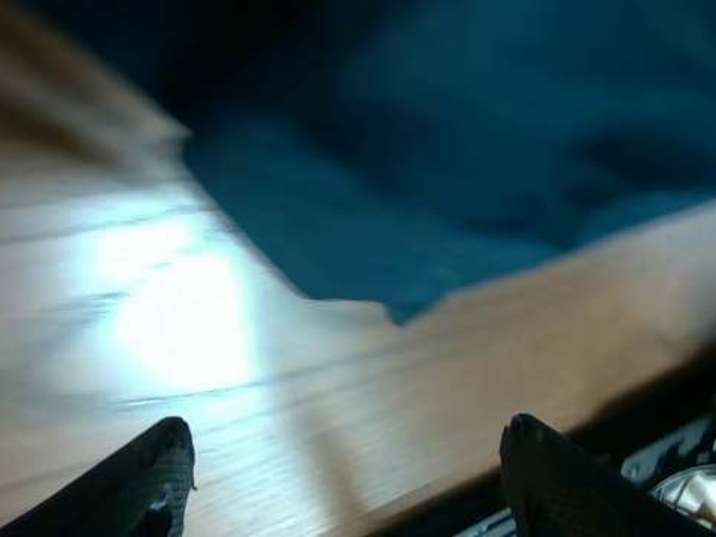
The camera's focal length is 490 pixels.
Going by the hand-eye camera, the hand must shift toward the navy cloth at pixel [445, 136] up.
